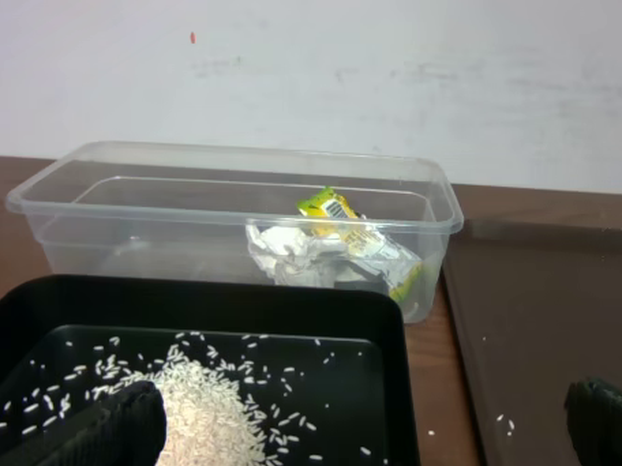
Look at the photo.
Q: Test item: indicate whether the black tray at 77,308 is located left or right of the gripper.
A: The black tray at 77,308? left.
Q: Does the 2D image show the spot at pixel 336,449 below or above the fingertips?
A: The spot at pixel 336,449 appears below the fingertips in the 2D image.
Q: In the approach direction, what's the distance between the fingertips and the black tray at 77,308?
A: Estimated 20.3 cm.
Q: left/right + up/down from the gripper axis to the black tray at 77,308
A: You'd move 21.4 cm to the left and 11.5 cm down.
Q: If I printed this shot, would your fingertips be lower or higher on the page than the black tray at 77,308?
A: In the shot, the fingertips appear lower than the black tray at 77,308.
